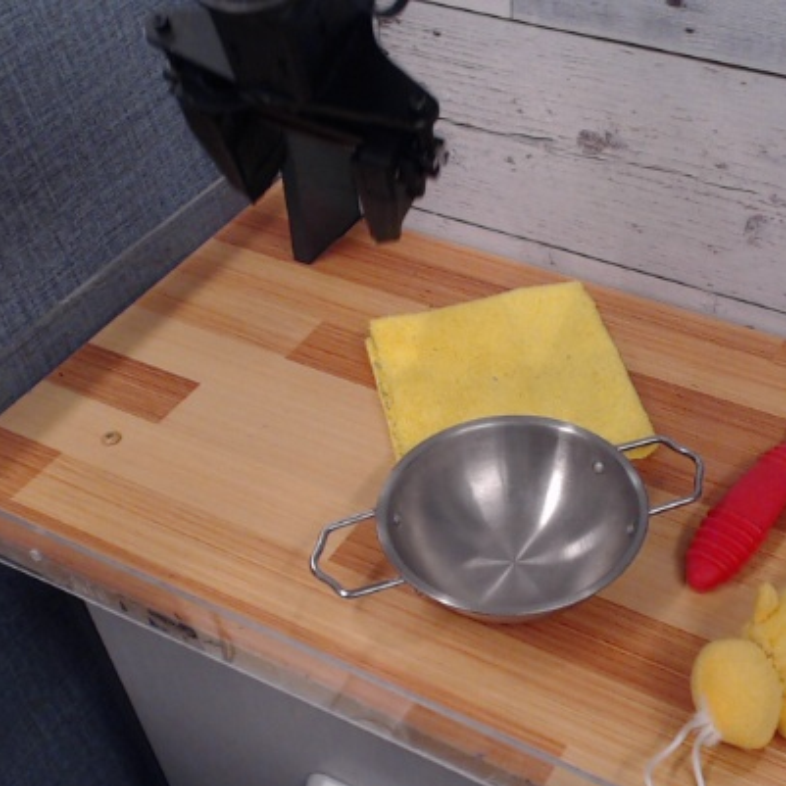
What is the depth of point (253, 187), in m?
0.437
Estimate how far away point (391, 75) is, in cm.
37.5
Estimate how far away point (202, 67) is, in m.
0.386
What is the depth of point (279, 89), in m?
0.374
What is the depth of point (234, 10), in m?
0.336
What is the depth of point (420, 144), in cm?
38.3
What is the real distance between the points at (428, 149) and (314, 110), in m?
0.043
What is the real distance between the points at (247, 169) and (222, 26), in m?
0.076
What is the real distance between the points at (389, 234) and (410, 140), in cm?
4.3
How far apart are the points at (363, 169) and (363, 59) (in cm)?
3.4
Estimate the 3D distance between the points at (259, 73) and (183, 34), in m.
0.040
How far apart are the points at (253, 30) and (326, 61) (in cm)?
2.9
